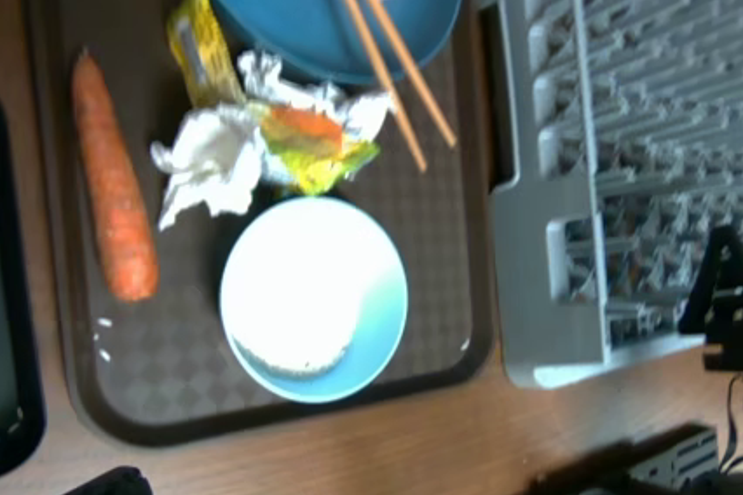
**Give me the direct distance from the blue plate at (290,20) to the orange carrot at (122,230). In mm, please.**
183 mm

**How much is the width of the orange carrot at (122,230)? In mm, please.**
22 mm

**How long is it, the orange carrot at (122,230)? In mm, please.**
131 mm

